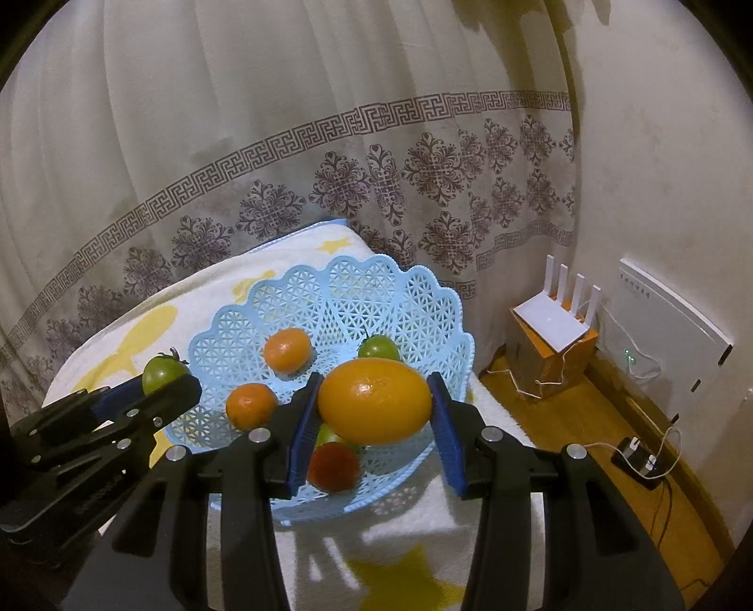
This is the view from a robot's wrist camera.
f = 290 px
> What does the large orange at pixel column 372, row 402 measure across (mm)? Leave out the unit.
42
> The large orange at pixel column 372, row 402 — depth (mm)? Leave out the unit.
96
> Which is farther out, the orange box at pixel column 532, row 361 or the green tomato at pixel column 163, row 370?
orange box
